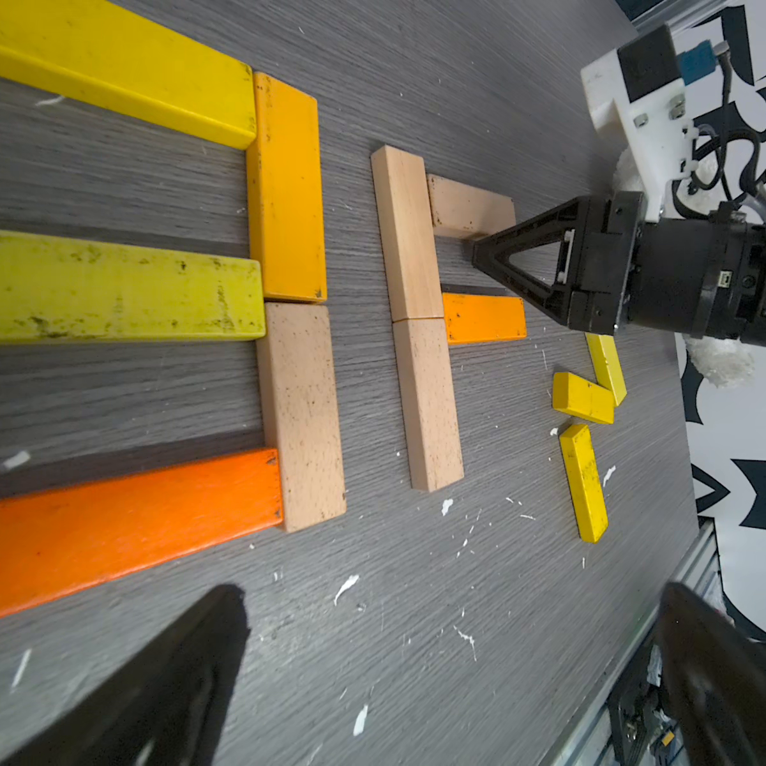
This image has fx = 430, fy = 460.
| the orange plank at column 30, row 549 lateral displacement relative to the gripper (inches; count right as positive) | -4.5 |
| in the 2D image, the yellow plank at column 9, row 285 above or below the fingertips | above |
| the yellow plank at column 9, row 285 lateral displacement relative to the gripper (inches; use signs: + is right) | -4.8 |
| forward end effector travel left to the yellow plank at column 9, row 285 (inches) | 2.2 |
